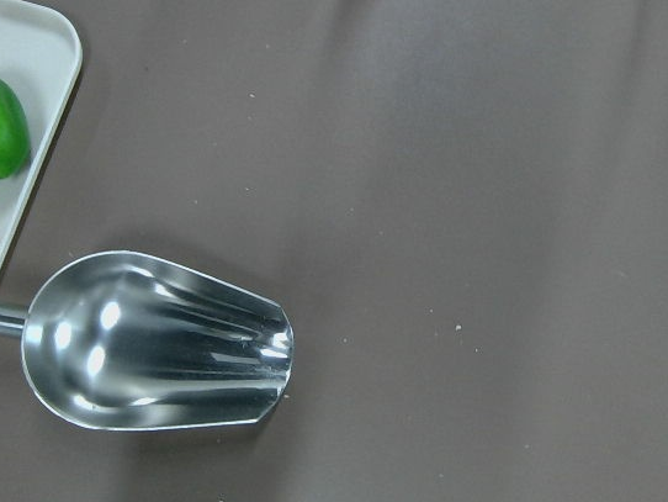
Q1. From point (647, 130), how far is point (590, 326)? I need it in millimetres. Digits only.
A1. 138

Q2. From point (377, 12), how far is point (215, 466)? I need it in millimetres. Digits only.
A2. 315

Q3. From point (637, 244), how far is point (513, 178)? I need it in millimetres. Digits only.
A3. 90

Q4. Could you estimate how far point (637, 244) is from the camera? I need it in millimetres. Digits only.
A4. 366

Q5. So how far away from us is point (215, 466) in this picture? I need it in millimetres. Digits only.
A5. 348

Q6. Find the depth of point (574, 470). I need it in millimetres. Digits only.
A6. 346

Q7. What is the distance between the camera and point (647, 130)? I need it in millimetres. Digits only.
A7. 377

